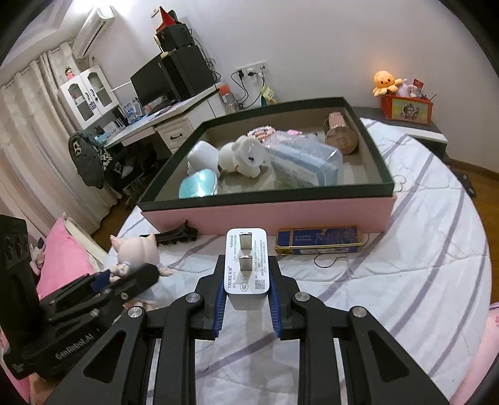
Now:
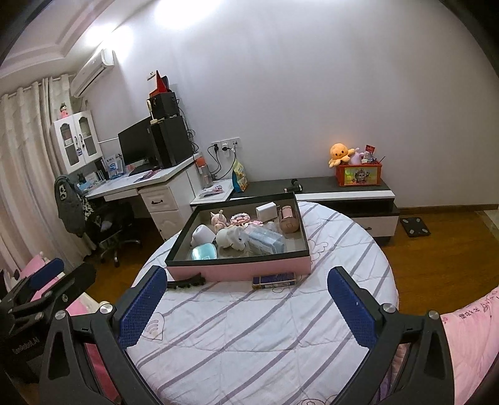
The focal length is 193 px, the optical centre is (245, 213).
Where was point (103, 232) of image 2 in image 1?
[124, 178]
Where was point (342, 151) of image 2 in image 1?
[388, 79]
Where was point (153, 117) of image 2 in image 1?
[163, 51]
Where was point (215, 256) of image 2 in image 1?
[213, 190]
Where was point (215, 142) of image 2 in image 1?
[239, 68]
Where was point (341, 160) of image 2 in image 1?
[388, 90]
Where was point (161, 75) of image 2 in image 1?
[167, 10]
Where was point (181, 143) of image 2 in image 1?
[199, 72]
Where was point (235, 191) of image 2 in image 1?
hidden
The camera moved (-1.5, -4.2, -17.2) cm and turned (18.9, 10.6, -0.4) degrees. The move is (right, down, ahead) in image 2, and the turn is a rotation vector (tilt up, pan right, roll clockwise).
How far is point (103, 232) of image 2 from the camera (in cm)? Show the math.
In image 1: (124, 178)
Lens distortion: too large to triangulate
Depth: about 149.5 cm
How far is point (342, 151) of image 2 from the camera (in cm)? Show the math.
In image 1: (388, 79)
Lens distortion: too large to triangulate
Depth: about 113.7 cm
